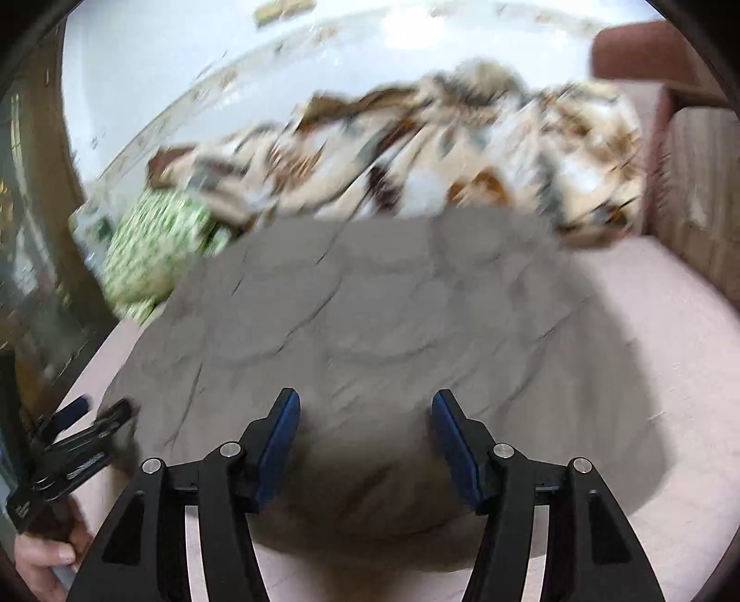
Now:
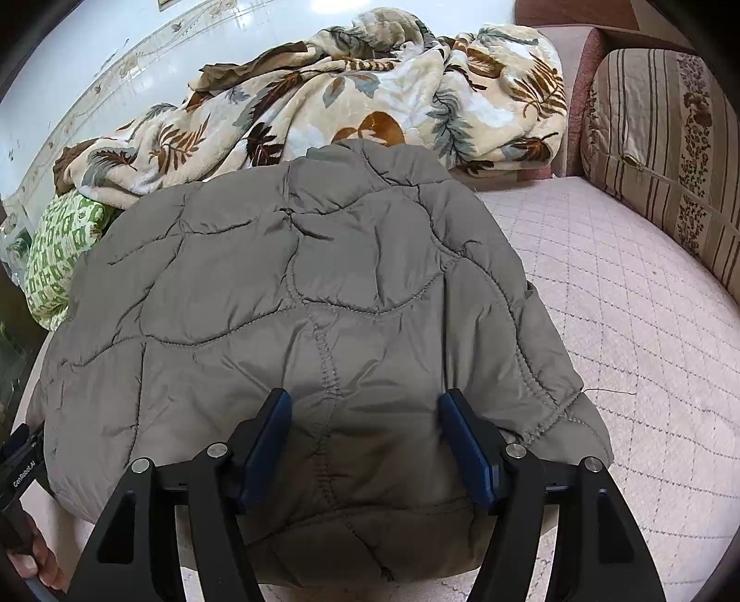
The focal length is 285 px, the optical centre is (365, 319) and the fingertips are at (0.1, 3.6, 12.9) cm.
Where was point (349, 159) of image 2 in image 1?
[486, 221]
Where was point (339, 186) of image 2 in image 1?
[482, 243]
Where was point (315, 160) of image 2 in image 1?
[457, 218]
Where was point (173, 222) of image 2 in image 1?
[323, 253]
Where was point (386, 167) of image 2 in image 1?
[516, 232]
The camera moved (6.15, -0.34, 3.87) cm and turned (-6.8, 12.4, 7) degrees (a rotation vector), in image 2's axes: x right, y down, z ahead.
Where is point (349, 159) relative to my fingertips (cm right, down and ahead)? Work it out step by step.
Match in image 1: (486, 221)
Lens distortion: too large to triangulate
Estimated depth ≈ 20.6 cm
Right of the camera ≈ -1.3 cm
Down from the camera ≈ -13.0 cm
From the fingertips = (right, down, depth) − fingertips = (-1.3, -13.0, 20.6) − (0.1, 3.6, 12.9) = (-1.4, -16.6, 7.7) cm
Is that point where the fingertips would close? no
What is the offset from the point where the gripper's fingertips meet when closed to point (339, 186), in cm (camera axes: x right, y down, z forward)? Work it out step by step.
Match in image 1: (482, 243)
Lens distortion: too large to triangulate
Estimated depth ≈ 19.5 cm
Right of the camera ≈ -1.9 cm
Down from the camera ≈ -9.9 cm
From the fingertips = (right, down, depth) − fingertips = (-1.9, -9.9, 19.5) − (0.1, 3.6, 12.9) = (-2.0, -13.5, 6.6) cm
Is that point where the fingertips would close? no
